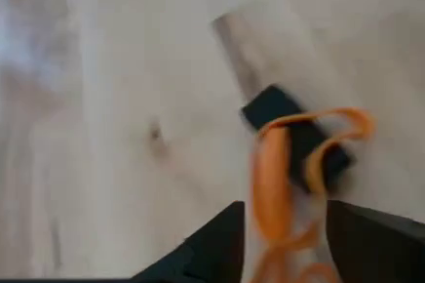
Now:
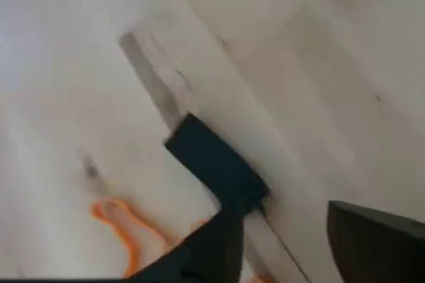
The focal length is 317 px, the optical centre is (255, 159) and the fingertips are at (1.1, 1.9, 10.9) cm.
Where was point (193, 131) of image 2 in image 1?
[273, 99]
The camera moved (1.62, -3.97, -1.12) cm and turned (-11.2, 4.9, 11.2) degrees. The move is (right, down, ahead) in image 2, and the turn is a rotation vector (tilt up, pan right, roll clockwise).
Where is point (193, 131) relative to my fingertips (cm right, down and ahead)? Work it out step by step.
Match in image 1: (273, 99)
Lens distortion: small
Corrected for the turn = (273, 99) rotated by (11.2, -4.9, -11.2) degrees = (227, 32)
Shift in y = 32 - 131 = -99 px
Pixels from centre = 32 - 159 = -127 px
Depth = (focal length × move down - pixels from centre × move ahead) / shift = (317 × (-3.97) - (-127) × (-1.12)) / (-99) = (-1258.49 - 142.24) / (-99) = -1400.73 / (-99) = 14.1 cm
Right of the camera = (x - centre x) × depth / focal length = (193 - 255) × 14.1 / 317 = -2.8 cm
Down from the camera = (y - centre y) × depth / focal length = (131 - 159) × 14.1 / 317 = -1.2 cm
From the fingertips = (right, down, depth) - fingertips = (-2.8, -1.2, 14.1) - (1.1, 1.9, 10.9) = (-3.9, -3.1, 3.2) cm
If I closed now, would that point be between the fingertips? no
